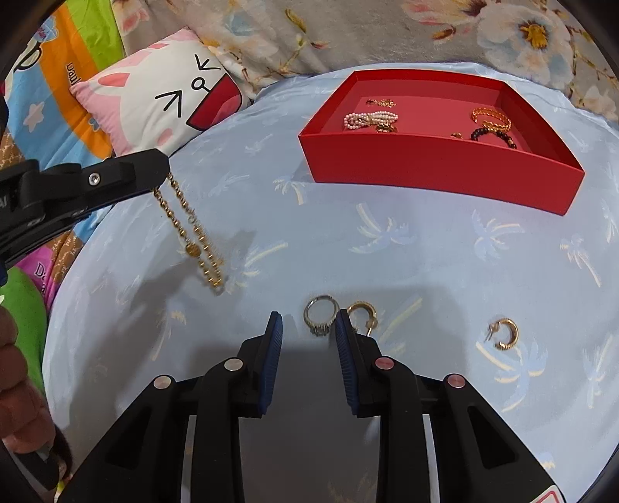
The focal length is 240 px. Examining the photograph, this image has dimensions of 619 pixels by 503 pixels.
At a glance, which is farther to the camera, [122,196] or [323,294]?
[323,294]

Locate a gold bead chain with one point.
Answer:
(193, 249)

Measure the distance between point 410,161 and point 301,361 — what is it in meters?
0.152

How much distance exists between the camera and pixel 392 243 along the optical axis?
150 mm

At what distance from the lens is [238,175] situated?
256 millimetres

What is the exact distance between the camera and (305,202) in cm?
19.6

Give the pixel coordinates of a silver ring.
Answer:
(320, 314)

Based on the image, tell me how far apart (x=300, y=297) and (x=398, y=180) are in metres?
0.118

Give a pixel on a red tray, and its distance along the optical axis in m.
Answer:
(437, 166), 0.147 m

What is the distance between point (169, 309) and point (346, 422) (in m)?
0.154

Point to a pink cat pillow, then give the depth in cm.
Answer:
(162, 101), 34.4 cm

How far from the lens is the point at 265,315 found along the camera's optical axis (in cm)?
14.3

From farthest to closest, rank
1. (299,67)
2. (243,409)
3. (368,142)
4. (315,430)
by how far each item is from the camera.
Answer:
(299,67)
(368,142)
(315,430)
(243,409)

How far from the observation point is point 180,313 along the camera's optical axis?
0.529ft

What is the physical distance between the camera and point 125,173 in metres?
0.072

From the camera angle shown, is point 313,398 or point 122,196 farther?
point 313,398

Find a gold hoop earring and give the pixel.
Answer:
(364, 313)

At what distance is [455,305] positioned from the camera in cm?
11.4

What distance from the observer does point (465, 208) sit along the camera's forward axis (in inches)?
5.85

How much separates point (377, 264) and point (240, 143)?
291 millimetres

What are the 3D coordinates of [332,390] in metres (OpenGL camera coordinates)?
(0.011, -0.066, -0.107)

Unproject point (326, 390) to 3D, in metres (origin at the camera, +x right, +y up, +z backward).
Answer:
(0.008, -0.066, -0.108)
